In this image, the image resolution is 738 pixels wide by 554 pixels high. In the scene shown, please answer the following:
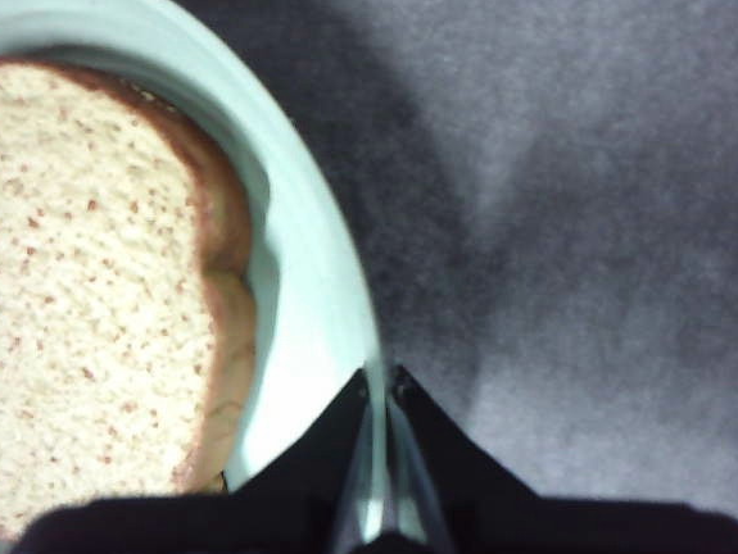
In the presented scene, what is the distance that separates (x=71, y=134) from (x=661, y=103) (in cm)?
13.0

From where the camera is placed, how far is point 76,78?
0.137 metres

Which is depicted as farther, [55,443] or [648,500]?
[55,443]

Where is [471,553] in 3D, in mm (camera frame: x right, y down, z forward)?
(11, 30, 62)

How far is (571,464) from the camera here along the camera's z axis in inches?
5.26

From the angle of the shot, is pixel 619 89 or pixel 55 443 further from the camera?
pixel 55 443

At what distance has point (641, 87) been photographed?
4.38 inches

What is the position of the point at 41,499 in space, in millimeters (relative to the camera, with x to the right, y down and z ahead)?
(-95, 65, 172)

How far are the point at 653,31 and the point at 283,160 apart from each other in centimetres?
8.1

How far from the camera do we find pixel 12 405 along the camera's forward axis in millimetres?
168

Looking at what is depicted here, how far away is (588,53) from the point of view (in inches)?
4.46

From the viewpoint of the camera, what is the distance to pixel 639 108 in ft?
0.368

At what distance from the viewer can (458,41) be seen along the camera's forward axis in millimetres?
122

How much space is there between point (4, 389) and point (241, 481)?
0.237 feet

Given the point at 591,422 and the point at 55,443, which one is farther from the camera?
the point at 55,443

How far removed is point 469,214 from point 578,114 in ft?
0.099

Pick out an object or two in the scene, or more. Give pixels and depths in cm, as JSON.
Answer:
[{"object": "pale green plate", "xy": [321, 275], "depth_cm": 14.0}, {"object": "bread", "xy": [77, 287], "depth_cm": 14.9}]

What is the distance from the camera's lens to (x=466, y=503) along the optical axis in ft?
0.214
